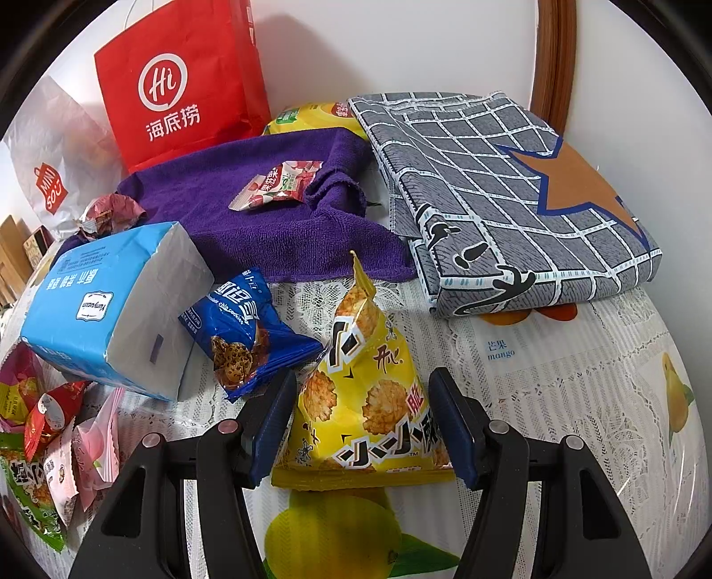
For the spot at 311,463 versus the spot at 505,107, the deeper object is the spot at 505,107.
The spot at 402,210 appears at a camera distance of 18 centimetres.
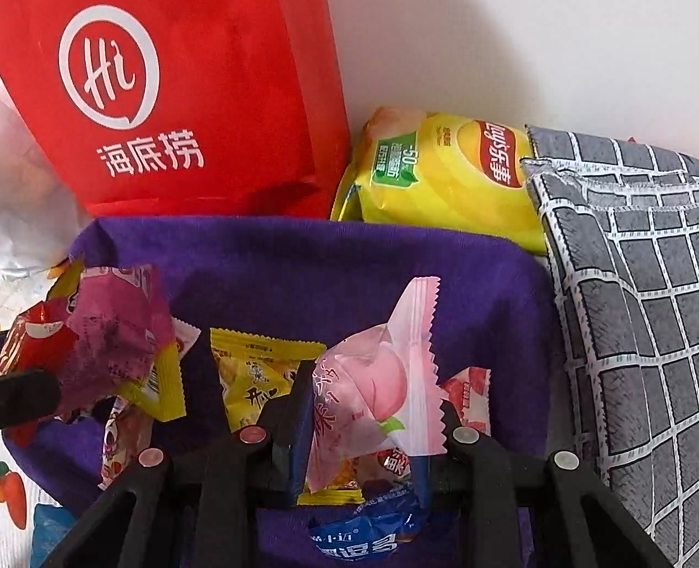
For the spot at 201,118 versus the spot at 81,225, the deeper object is the spot at 81,225.
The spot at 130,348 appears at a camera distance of 14 centimetres.
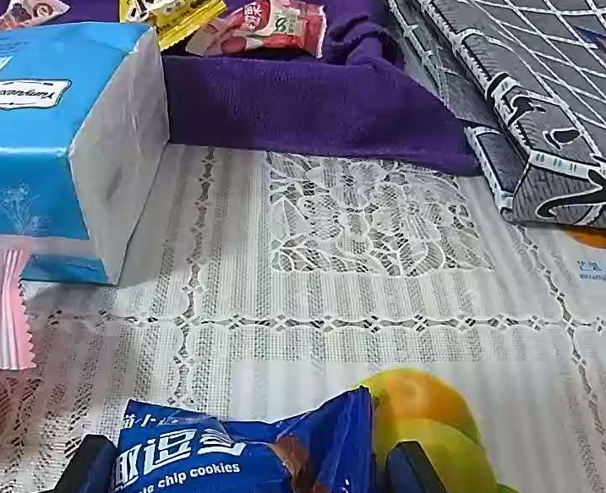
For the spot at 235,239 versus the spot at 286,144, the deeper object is the spot at 286,144.
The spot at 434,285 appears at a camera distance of 16 centimetres.
